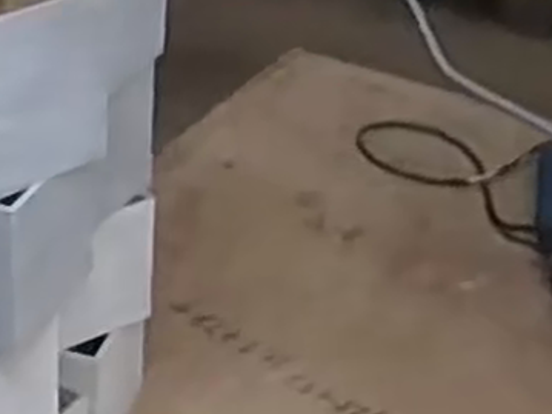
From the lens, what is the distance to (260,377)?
106.2 centimetres

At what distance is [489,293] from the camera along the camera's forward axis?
1.178m

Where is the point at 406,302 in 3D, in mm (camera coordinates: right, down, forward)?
(121, 91, 1182)

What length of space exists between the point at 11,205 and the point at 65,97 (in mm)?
71

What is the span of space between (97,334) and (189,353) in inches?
6.37

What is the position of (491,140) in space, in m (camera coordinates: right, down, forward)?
(0.259, -0.079, 1.571)

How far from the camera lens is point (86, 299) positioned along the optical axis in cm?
90.5

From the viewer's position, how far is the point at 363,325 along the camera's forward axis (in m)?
1.143

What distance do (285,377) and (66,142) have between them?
1.413 ft

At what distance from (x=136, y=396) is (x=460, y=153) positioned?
1.814ft

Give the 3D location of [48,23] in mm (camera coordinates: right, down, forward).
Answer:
(-124, -100, 664)

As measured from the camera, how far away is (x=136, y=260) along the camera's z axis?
0.914 meters

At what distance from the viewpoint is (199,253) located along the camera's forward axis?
1.260 meters

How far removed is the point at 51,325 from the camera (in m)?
0.781

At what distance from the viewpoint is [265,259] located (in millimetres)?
1267

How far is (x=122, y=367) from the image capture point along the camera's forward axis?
0.974 meters

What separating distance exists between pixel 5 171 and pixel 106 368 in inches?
11.47
